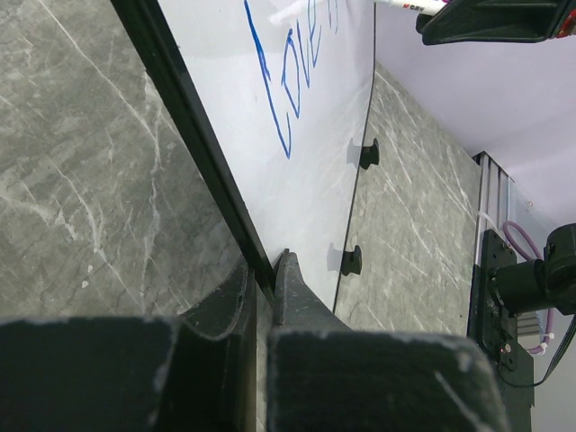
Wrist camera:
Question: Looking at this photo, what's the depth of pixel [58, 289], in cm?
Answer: approx. 22 centimetres

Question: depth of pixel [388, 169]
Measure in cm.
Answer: approx. 46 centimetres

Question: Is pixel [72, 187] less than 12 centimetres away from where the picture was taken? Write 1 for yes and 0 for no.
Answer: 0

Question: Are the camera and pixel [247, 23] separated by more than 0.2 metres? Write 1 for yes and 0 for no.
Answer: 0

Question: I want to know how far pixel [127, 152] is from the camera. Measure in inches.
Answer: approx. 11 inches

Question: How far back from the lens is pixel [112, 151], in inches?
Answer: approx. 11 inches

